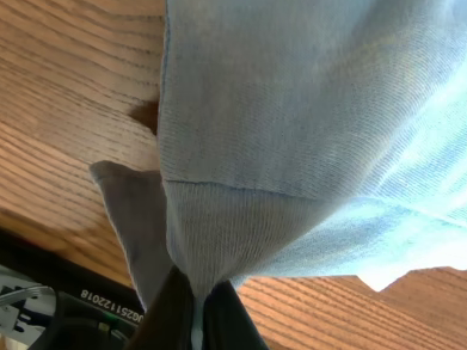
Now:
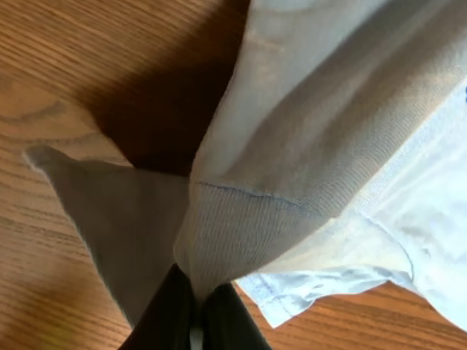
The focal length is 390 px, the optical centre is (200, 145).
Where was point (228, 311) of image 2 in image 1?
on the gripper
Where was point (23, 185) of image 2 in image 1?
[122, 69]
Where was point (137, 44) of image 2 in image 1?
out of view
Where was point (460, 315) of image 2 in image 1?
out of view
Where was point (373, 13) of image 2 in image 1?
out of view
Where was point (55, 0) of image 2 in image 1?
out of view
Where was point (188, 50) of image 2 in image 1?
out of view
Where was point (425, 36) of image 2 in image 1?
out of view
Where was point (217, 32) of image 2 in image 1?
out of view
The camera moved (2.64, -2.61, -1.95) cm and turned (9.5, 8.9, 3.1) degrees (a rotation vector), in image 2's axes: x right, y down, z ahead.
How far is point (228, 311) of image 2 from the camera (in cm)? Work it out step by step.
Match in image 1: it moves with the camera, so can't triangulate
Depth ≈ 6.9 cm
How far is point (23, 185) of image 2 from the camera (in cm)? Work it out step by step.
Match in image 1: (122, 69)
Lens distortion: small
Corrected for the turn = (122, 69) rotated by (-9.5, -8.9, -3.1) degrees = (56, 139)
Shift in y = 139 − 185 = -46 px
Pixels from centre = 139 − 145 = -6 px
Depth = (focal length × move down − pixels from centre × move ahead) ÷ shift = (390 × (-2.61) − (-6) × (-1.95)) ÷ (-46) = (-1017.9 − 11.7) ÷ (-46) = -1029.6 ÷ (-46) = 22.4 cm
